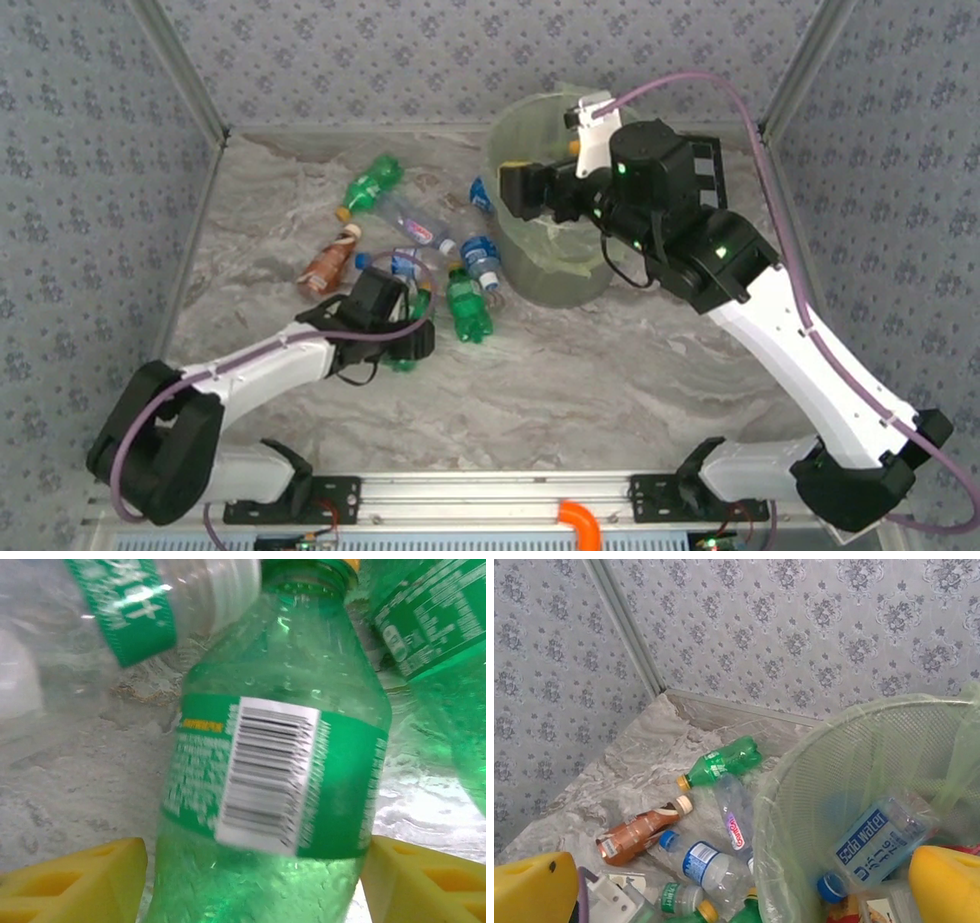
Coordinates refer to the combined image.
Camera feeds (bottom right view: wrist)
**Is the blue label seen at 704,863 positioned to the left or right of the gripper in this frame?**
left

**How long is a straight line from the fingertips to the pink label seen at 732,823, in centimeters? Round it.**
44

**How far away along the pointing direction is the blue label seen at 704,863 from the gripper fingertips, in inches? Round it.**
11

